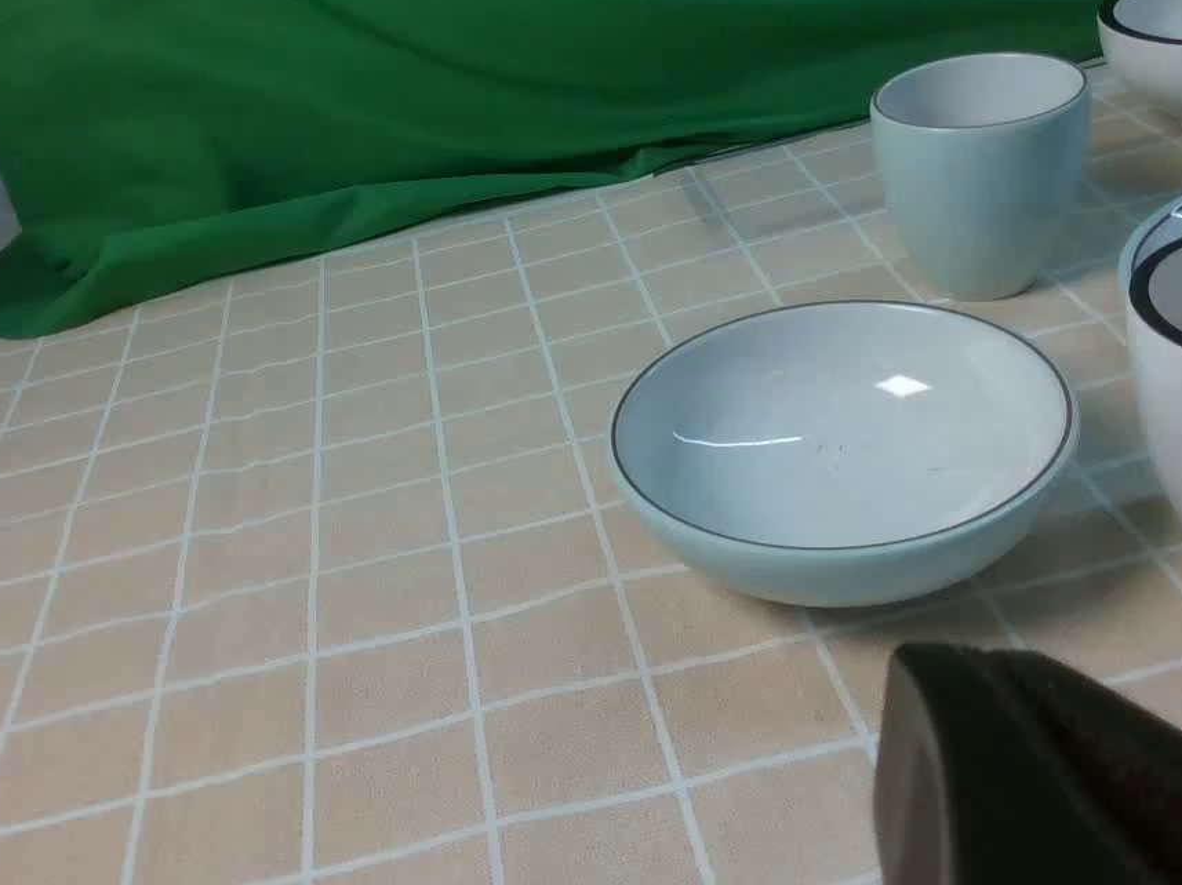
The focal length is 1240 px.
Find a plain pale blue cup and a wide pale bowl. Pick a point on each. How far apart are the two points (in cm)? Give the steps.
Plain pale blue cup: pixel (981, 171), depth ≈ 42.6 cm
Wide pale bowl: pixel (839, 445), depth ≈ 40.1 cm
Offset in the image plane ≈ 10.8 cm
Depth offset = 42.6 − 40.1 = 2.5 cm
Straight-line distance = √(offset in the image plane² + depth offset²) = √(10.8² + 2.5²) = 11.1 cm
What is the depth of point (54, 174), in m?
0.63
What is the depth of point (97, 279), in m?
0.62
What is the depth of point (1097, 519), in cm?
35.9
